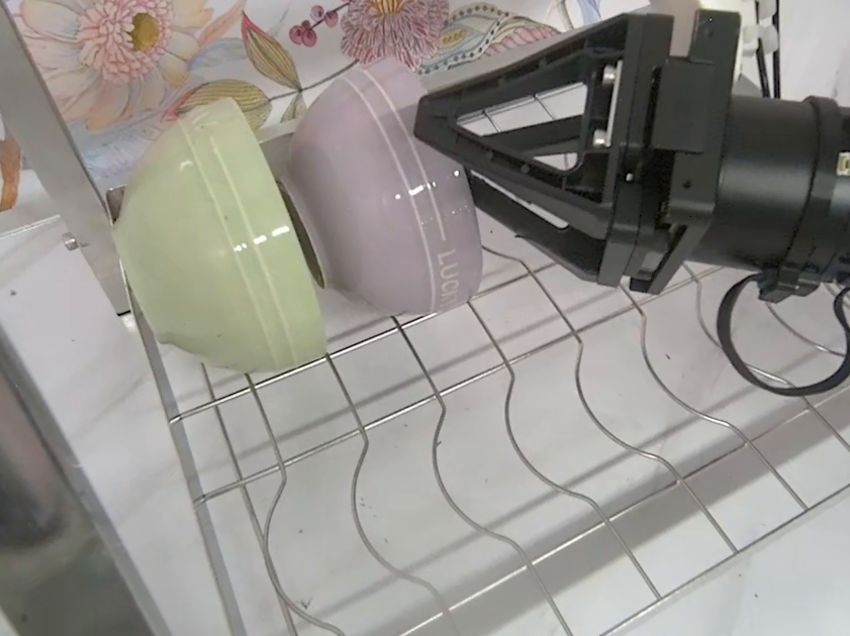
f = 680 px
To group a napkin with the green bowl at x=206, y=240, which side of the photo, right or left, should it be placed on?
left
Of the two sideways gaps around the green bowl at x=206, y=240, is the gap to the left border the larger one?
no
